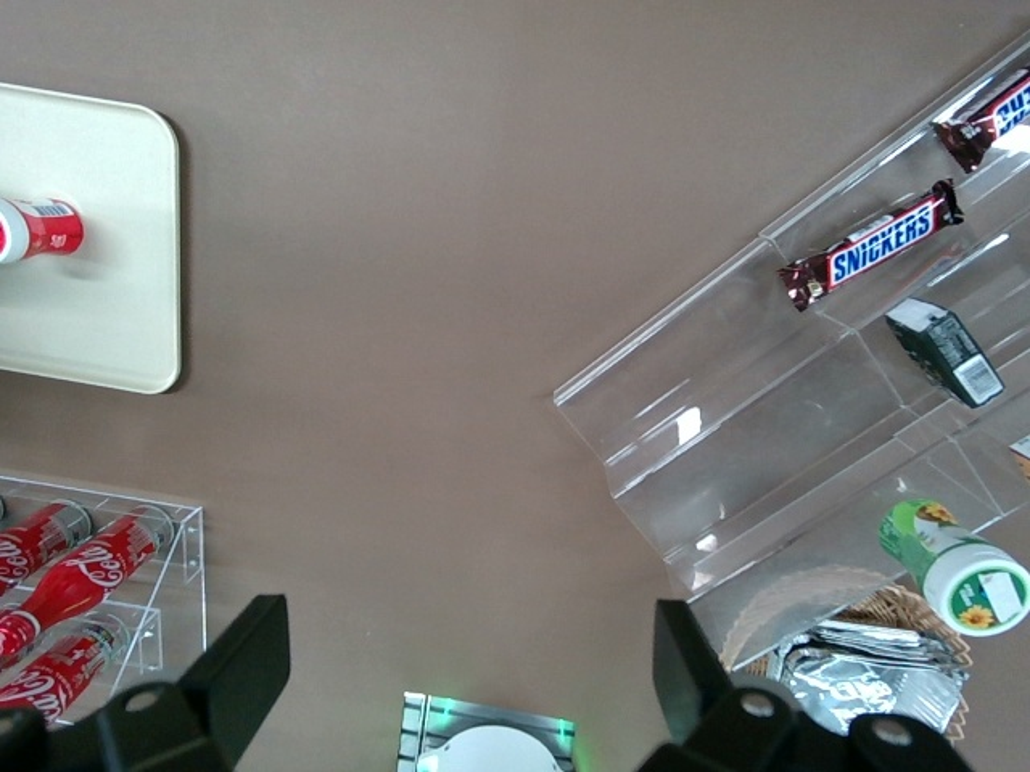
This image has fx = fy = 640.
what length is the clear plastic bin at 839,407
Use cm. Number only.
26.3

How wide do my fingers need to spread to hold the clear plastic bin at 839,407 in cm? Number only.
10.1

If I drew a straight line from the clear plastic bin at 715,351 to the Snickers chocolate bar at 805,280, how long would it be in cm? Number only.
10.2

